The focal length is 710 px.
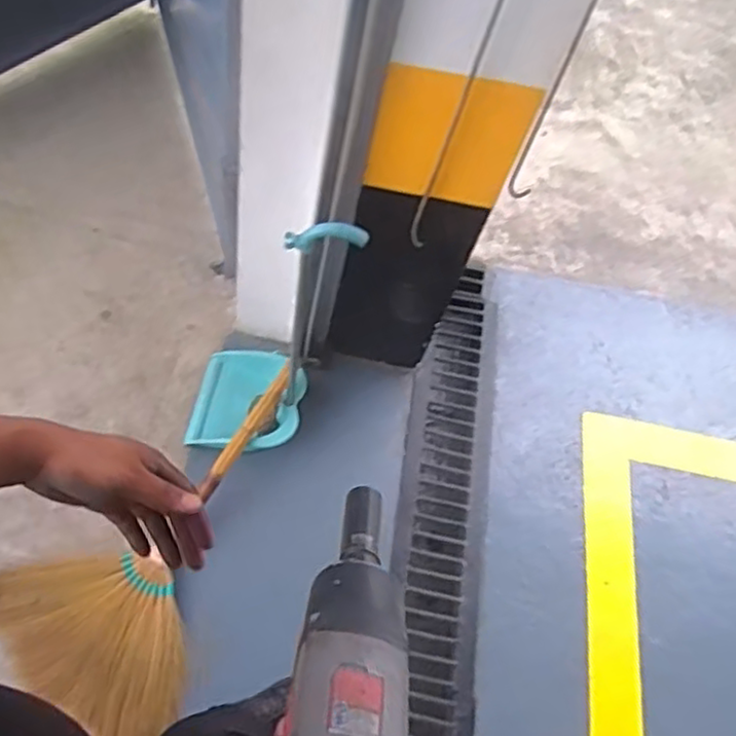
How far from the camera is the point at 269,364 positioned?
5.395ft

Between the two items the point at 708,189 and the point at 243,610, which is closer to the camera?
the point at 243,610

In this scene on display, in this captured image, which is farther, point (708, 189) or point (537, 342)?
point (708, 189)

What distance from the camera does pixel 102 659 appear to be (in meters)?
1.338

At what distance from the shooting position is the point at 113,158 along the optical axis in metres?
2.022

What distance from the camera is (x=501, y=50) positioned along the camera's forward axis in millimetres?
1028

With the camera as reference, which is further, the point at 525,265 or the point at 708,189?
the point at 708,189

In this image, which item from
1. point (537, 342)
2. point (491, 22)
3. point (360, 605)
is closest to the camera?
point (360, 605)

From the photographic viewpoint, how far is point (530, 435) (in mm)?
1786

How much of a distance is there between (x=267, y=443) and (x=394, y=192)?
61.5 centimetres

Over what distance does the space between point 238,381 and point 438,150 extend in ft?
2.384

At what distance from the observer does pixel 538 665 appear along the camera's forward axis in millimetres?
1543

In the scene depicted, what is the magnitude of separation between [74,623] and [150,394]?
1.785ft

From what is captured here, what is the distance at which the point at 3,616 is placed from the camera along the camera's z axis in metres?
1.336

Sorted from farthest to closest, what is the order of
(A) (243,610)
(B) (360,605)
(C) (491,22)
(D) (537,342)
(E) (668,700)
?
(D) (537,342) > (E) (668,700) > (A) (243,610) > (C) (491,22) > (B) (360,605)

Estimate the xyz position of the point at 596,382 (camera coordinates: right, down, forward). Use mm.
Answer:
(564, 38, 1884)

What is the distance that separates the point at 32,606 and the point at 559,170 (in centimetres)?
188.4

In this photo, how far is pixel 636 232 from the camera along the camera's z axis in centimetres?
216.0

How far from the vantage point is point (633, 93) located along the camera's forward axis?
2.530 metres

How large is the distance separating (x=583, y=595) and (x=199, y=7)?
2.234m

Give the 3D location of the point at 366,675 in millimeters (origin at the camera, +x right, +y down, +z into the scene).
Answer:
(-2, 171, 397)

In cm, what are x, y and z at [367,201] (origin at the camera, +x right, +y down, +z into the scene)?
(-0.6, -30.2, 130.3)

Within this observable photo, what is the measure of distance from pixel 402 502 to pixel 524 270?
2.568ft
